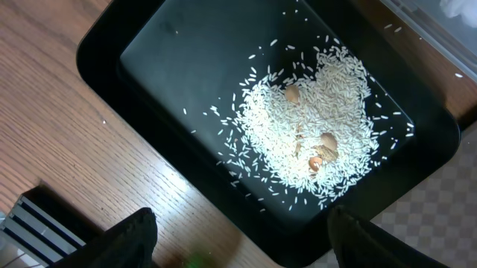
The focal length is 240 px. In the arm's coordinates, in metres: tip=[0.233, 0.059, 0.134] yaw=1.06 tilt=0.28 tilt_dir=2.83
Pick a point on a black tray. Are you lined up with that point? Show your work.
Black tray: at (161, 70)
Going straight down, the gripper lands at: (247, 142)
Error right in the picture ≈ -0.083 m
Error up in the picture ≈ 0.067 m
Picture right, in the arm's axes = (cos(yaw), sin(yaw)) = (cos(1.06), sin(1.06)) = (0.489, 0.872)
Picture up, in the arm's axes = (-sin(yaw), cos(yaw)) = (-0.872, 0.489)
Move = error right * picture right + error up * picture up = -0.083 * (0.489, 0.872) + 0.067 * (-0.872, 0.489) = (-0.099, -0.040) m
Goal = tip + move = (0.233, 0.059) + (-0.099, -0.040) = (0.134, 0.019) m
Length of the move = sqrt((-0.099)^2 + (-0.040)^2) = 0.107 m
Lined up (within 0.02 m)? 0.107 >= 0.02, so no
